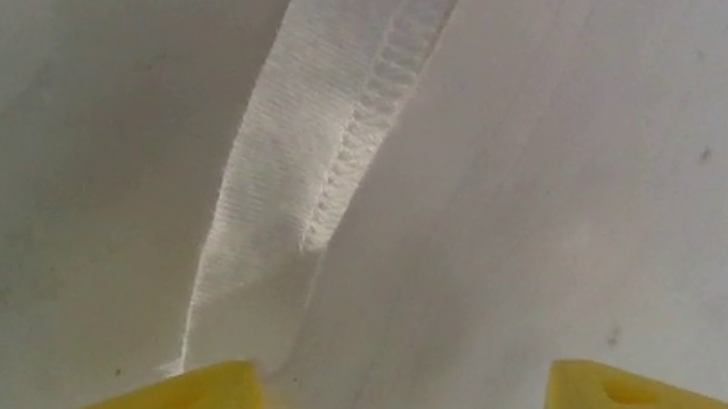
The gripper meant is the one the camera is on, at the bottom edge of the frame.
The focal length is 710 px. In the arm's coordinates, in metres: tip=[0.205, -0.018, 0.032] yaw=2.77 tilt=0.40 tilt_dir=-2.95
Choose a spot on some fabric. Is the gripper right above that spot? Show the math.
Fabric: pixel (669, 155)
Going straight down, the gripper lands at: (366, 334)
Offset right in the picture ~ 0.053 m
Offset up in the picture ~ 0.023 m
Picture right, in the arm's axes = (cos(yaw), sin(yaw)) = (cos(2.77), sin(2.77)) = (-0.932, 0.363)
Picture up, in the arm's axes = (-sin(yaw), cos(yaw)) = (-0.363, -0.932)
Move = offset right * picture right + offset up * picture up = 0.053 * (-0.932, 0.363) + 0.023 * (-0.363, -0.932) = (-0.058, -0.002) m
Target = tip + move = (0.205, -0.018) + (-0.058, -0.002) = (0.147, -0.020) m
Length of the move = sqrt((-0.058)**2 + (-0.002)**2) = 0.058 m
Lined up (within 0.02 m)? 0.058 >= 0.02, so no
